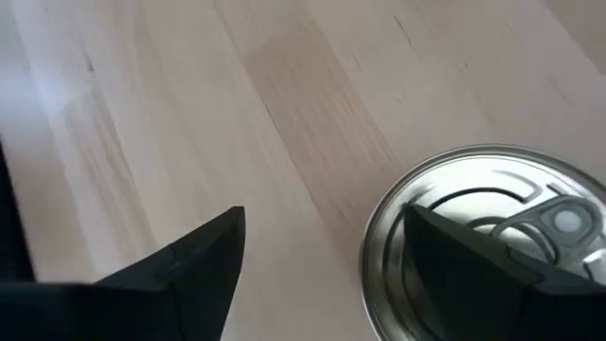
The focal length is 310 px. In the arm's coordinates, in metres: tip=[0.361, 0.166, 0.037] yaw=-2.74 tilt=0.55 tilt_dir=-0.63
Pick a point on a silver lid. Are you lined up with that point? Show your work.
Silver lid: pixel (483, 184)
Spot straight below the gripper: (349, 217)
Offset right in the picture: about 0.050 m
Offset up in the picture: about 0.013 m
Picture right, in the arm's axes = (cos(yaw), sin(yaw)) = (cos(-2.74), sin(-2.74)) = (-0.920, -0.391)
Picture up, in the arm's axes = (-sin(yaw), cos(yaw)) = (0.391, -0.920)
Move = offset right * picture right + offset up * picture up = 0.050 * (-0.920, -0.391) + 0.013 * (0.391, -0.920) = (-0.041, -0.032) m
New position = tip + move = (0.361, 0.166) + (-0.041, -0.032) = (0.320, 0.134) m
Distance to move = sqrt((-0.041)^2 + (-0.032)^2) = 0.052 m
Lined up (within 0.02 m)? 0.052 >= 0.02, so no
